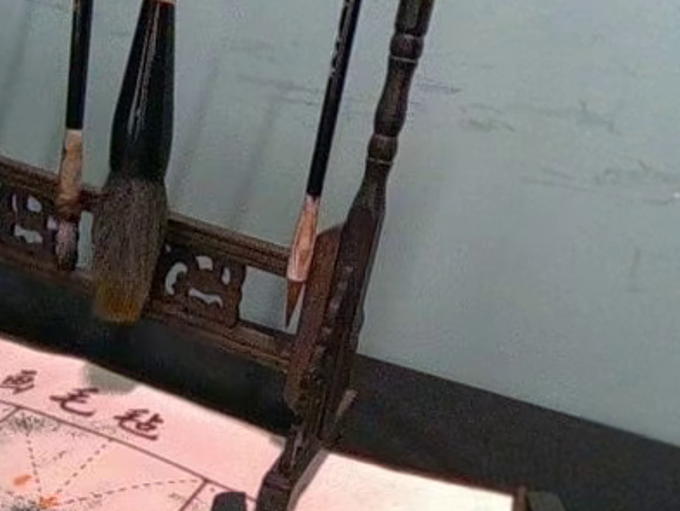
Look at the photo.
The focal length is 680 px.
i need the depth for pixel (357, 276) approx. 11.5in
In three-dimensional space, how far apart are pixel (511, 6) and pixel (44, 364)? approx. 12.6in
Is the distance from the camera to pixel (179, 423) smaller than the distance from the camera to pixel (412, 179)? yes
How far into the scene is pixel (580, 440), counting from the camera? approx. 15.7in
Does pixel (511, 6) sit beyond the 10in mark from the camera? yes
